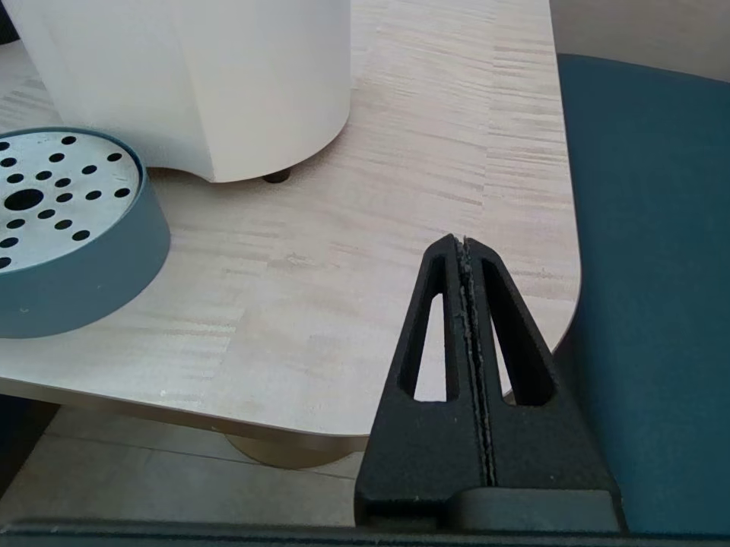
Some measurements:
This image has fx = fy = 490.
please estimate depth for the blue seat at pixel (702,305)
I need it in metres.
about 0.624 metres
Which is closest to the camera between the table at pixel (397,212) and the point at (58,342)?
the point at (58,342)
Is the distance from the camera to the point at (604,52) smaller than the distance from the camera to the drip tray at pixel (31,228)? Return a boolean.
false
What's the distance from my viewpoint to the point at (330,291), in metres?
about 0.289 metres
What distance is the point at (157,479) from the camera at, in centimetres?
about 95.1 centimetres
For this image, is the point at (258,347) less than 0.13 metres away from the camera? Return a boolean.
false
